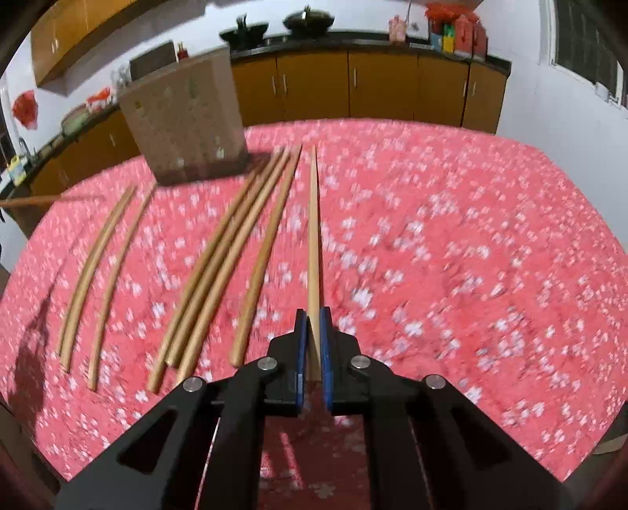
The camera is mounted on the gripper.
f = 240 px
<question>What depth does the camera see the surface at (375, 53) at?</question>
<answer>911 mm</answer>
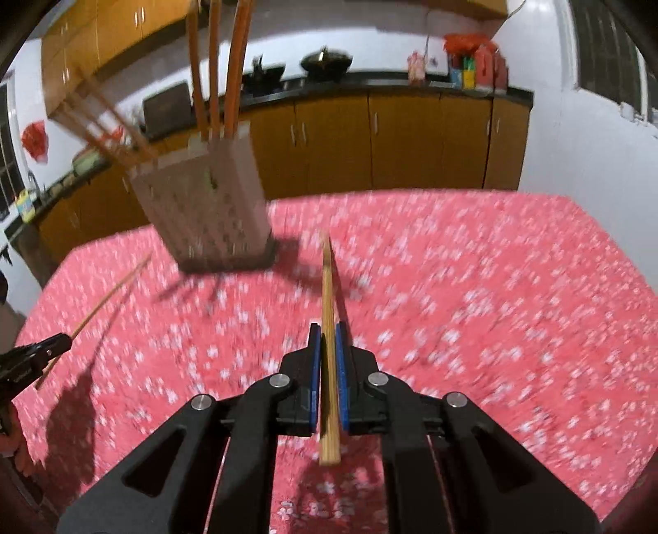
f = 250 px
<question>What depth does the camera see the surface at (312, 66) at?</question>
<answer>1091 mm</answer>
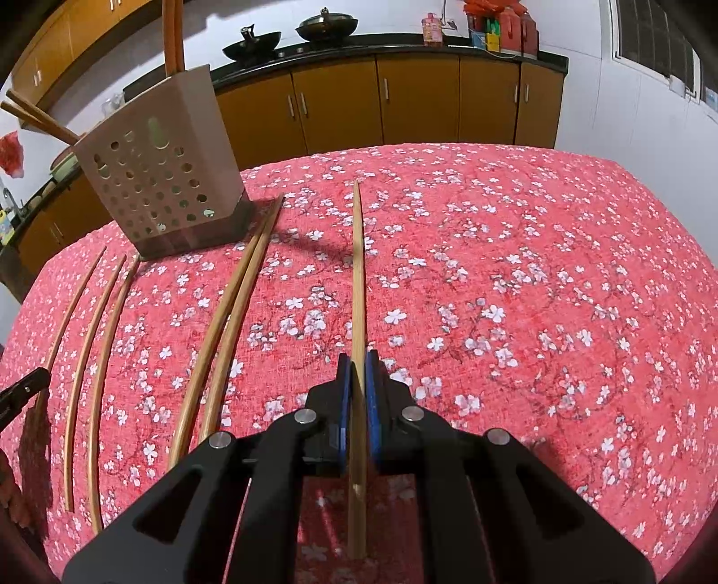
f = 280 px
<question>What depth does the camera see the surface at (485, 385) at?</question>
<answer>113 mm</answer>
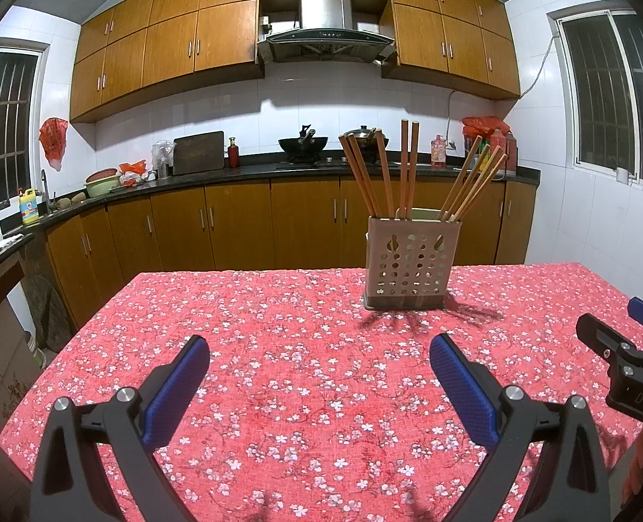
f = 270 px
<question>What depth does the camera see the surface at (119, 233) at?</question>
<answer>1364 mm</answer>
